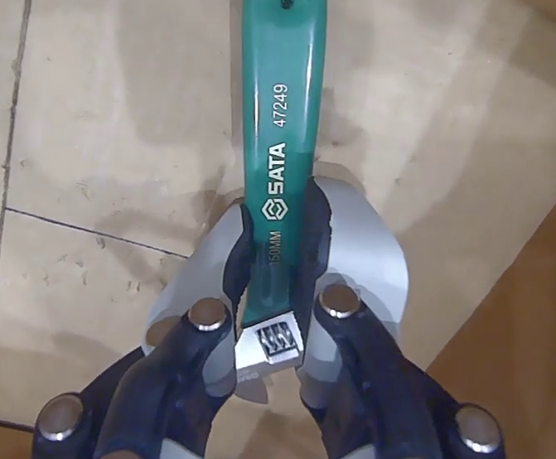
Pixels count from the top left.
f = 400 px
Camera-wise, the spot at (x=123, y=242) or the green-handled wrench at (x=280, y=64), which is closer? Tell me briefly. That would be the green-handled wrench at (x=280, y=64).
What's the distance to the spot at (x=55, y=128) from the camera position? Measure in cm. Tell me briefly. Roughly 11.3 cm.
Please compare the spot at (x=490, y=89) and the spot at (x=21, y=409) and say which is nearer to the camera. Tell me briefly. Closer: the spot at (x=490, y=89)
